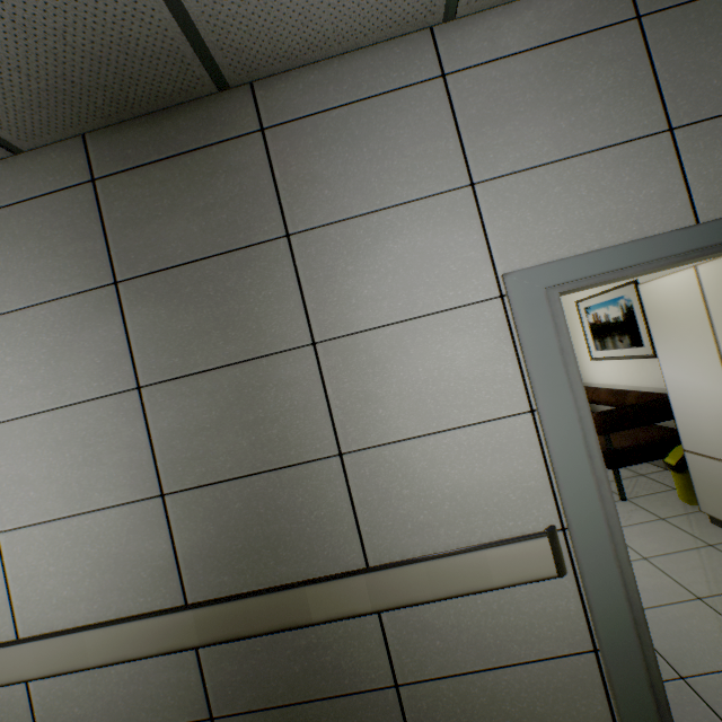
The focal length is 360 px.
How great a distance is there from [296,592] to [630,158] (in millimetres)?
2252

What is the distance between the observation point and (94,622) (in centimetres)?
161

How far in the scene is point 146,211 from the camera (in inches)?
64.2

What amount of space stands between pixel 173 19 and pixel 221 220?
665 mm

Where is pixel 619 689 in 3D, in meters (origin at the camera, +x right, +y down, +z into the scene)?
(1.01, 1.28, 1.41)

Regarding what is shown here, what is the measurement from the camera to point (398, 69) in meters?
1.56

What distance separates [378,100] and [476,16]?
540mm

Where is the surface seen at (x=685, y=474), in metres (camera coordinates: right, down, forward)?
(3.03, 1.06, 3.38)

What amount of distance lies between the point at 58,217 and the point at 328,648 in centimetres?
226

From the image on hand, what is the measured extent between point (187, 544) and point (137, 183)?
5.35 feet

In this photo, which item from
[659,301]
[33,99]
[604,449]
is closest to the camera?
[33,99]

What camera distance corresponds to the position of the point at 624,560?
1438mm

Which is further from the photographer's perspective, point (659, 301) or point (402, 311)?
point (659, 301)

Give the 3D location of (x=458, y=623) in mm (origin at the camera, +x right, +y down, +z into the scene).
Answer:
(402, 1080, 1486)

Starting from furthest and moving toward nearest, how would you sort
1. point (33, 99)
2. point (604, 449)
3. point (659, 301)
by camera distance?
1. point (604, 449)
2. point (659, 301)
3. point (33, 99)

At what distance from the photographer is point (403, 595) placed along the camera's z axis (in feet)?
4.80

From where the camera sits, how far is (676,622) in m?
2.21

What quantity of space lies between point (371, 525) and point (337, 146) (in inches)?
64.3

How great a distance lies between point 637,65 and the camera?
4.86 feet

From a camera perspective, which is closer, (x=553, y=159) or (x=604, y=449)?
(x=553, y=159)

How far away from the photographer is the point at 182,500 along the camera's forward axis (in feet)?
5.21

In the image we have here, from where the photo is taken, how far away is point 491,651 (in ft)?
4.84

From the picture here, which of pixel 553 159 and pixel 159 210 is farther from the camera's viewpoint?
pixel 159 210
